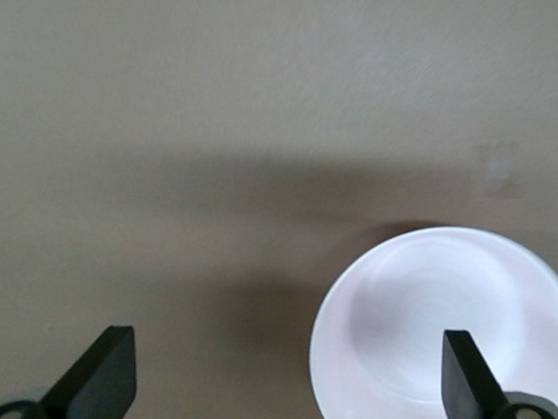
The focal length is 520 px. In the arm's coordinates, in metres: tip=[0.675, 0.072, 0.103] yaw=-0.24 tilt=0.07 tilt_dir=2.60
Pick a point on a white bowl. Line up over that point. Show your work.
White bowl: at (431, 281)
Where the gripper would land: (317, 246)
Gap right in the picture ≈ 0.059 m
Gap up in the picture ≈ -0.018 m
Picture right, in the arm's axes = (cos(yaw), sin(yaw)) = (cos(-0.24), sin(-0.24)) = (0.971, -0.238)
Picture up, in the arm's axes = (-sin(yaw), cos(yaw)) = (0.238, 0.971)
Move = gap right * picture right + gap up * picture up = 0.059 * (0.971, -0.238) + (-0.018) * (0.238, 0.971) = (0.053, -0.032) m
New position = tip + move = (0.675, 0.072) + (0.053, -0.032) = (0.728, 0.040) m
Distance to move = sqrt(0.053^2 + (-0.032)^2) = 0.062 m
Lined up before moving (within 0.02 m)? 0.062 >= 0.02, so no
